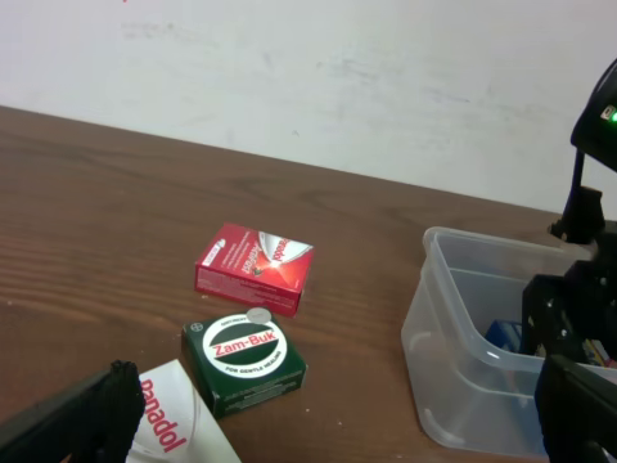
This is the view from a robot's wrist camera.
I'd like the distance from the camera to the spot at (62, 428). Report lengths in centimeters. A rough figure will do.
7
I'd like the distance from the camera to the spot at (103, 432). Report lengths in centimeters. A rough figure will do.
8
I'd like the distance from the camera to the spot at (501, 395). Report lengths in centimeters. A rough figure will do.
23
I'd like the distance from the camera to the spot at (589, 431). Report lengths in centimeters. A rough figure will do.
8
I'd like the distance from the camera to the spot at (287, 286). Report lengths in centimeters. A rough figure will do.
33
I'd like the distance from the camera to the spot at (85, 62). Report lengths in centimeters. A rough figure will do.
55
